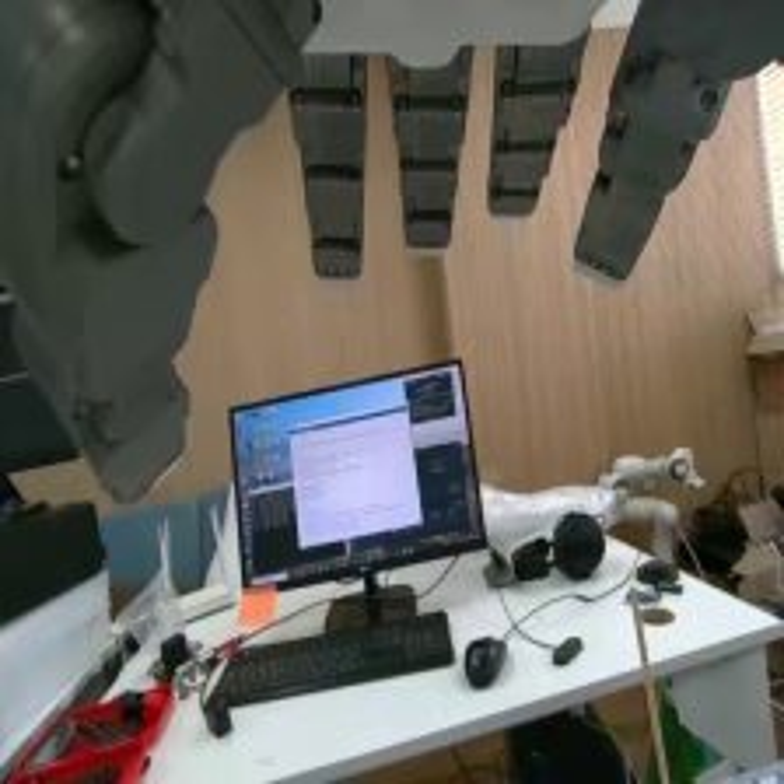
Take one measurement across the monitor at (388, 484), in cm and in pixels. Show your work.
True span ~ 52.3 cm
Edges: (240, 506), (476, 472)
Span in pixels = sqrt((476 - 240)**2 + (506 - 472)**2) = 238 px
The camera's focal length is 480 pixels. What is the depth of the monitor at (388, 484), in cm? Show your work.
Distance = focal length * true span / span in pixels = 480 * 52.3 / 238 = 105.5 cm
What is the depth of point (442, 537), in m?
1.043
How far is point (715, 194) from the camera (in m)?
2.949
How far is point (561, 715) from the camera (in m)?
1.082
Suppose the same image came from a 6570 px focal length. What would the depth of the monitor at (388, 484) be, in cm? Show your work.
Distance = focal length * true span / span in pixels = 6570 * 52.3 / 238 = 1443.7 cm
